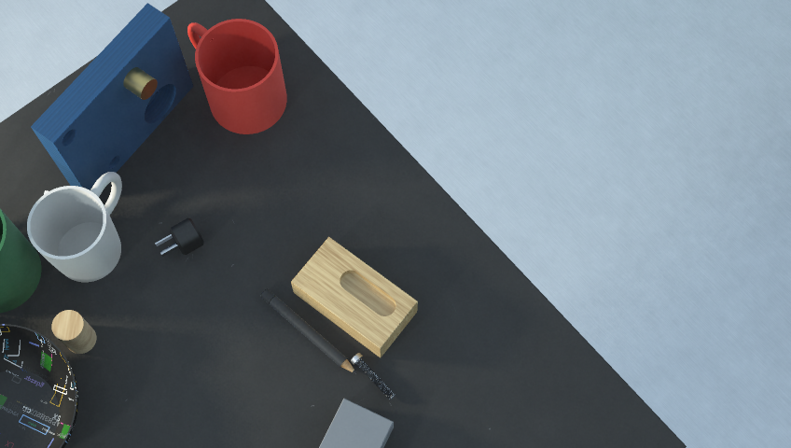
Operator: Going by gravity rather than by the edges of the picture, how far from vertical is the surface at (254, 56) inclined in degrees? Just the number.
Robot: 0
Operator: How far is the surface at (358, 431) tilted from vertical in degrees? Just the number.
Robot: 90
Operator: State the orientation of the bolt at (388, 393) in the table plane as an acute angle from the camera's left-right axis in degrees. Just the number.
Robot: 47
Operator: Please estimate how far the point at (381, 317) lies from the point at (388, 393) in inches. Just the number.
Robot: 3
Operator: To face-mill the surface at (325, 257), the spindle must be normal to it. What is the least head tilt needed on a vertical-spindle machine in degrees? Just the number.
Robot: 0
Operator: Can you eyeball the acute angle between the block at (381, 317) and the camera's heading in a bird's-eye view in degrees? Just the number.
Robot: 53
